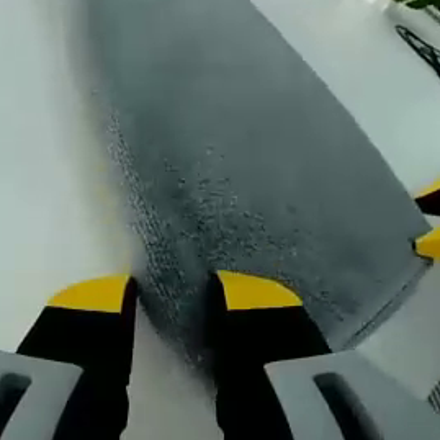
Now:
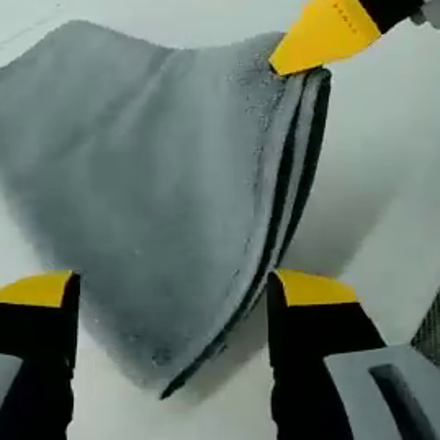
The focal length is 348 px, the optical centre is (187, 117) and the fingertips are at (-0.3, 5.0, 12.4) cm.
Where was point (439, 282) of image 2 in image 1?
[424, 397]
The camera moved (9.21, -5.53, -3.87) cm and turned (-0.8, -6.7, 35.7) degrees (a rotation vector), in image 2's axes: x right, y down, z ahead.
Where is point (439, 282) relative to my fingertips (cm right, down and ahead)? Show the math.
In image 1: (424, 397)
Lens distortion: too large to triangulate
Depth by eye ≈ 13.4 cm
Right of the camera ≈ 13.6 cm
Down from the camera ≈ 8.8 cm
Offset = (right, down, depth) - fingertips = (13.6, 8.8, 13.4) - (-0.3, 5.0, 12.4) = (13.9, 3.8, 1.0) cm
Between the fingers? no
